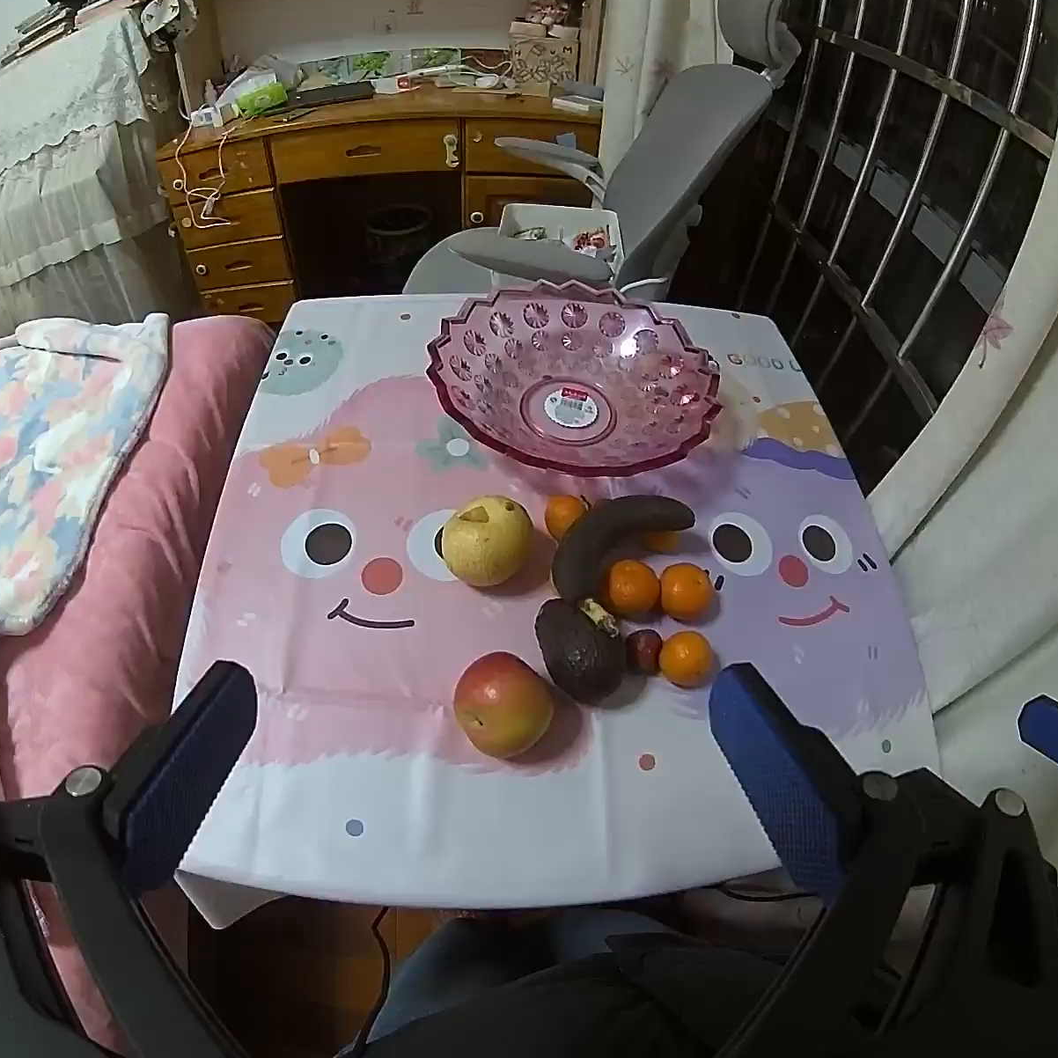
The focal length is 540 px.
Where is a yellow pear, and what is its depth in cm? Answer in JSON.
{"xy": [487, 539], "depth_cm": 38.6}
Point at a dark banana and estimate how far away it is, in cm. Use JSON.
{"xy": [621, 534], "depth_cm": 40.2}
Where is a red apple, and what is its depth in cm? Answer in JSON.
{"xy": [503, 703], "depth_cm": 32.2}
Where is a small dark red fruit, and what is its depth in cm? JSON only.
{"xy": [645, 649], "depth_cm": 37.2}
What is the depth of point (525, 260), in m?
0.675
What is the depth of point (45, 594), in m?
0.511
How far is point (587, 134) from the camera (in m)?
1.049
